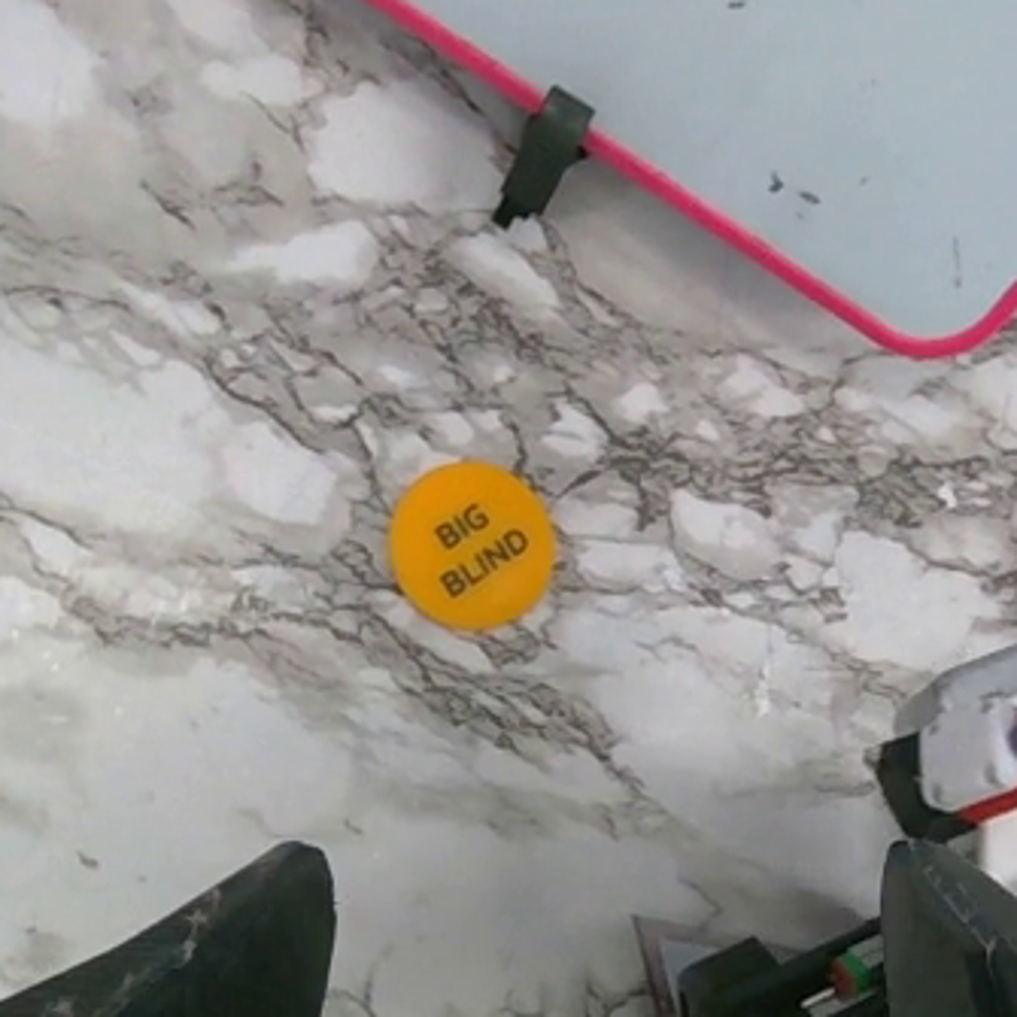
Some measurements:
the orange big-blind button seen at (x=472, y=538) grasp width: 4.8 cm.
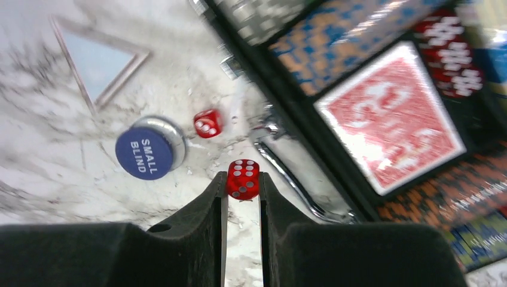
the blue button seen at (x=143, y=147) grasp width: 4.7 cm.
